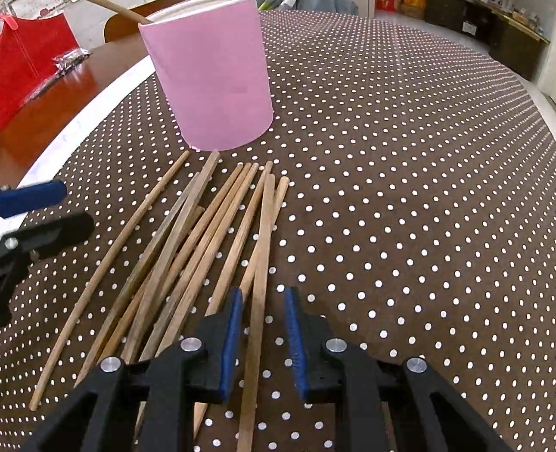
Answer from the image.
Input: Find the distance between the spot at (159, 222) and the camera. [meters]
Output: approximately 0.166 m
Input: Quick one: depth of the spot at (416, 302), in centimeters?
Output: approximately 12.8 cm
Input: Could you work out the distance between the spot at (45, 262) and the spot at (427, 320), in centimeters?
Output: approximately 27.6 cm
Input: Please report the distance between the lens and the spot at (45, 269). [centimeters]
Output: approximately 15.2 cm
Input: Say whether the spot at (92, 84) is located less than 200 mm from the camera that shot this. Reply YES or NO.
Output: NO
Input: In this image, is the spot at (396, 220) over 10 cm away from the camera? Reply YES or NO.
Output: YES
